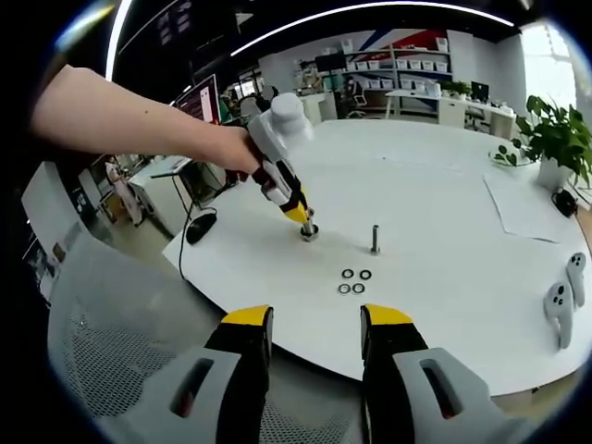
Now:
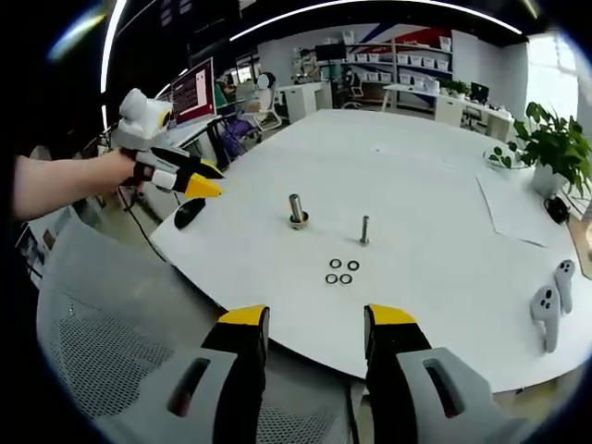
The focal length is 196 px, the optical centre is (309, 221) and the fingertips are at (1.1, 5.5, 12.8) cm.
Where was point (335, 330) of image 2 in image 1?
[347, 339]
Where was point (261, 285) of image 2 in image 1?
[274, 295]
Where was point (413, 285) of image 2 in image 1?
[425, 291]
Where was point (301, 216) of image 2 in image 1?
[311, 229]
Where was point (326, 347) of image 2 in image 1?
[338, 355]
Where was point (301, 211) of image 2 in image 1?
[311, 224]
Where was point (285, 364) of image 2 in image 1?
[298, 373]
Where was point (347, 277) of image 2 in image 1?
[360, 287]
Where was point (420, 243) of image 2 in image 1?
[430, 249]
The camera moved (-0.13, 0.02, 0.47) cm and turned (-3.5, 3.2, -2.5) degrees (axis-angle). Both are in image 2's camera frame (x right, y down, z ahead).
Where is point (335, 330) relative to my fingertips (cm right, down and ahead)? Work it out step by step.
In image 1: (347, 339)
Lens distortion: too large to triangulate
Estimated depth ≈ 22.6 cm
Right of the camera ≈ 3.4 cm
Down from the camera ≈ 14.3 cm
From the fingertips = (right, down, depth) - fingertips = (3.4, 14.3, 22.6) - (1.1, 5.5, 12.8) = (2.3, 8.8, 9.8) cm
Between the fingers? no
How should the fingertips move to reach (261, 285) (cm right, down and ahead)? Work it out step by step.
In image 1: (274, 295)
Lens distortion: small
Corrected for the turn = (274, 295) rotated by (3.5, -3.2, 2.5) degrees = (261, 281)
Parallax in y = 281 - 285 = -4 px, too small to triangulate
Estimated depth ≈ 29.4 cm
Right of the camera ≈ -7.7 cm
Down from the camera ≈ 10.3 cm
From the fingertips = (right, down, depth) - fingertips = (-7.7, 10.3, 29.4) - (1.1, 5.5, 12.8) = (-8.8, 4.8, 16.6) cm
Between the fingers? no
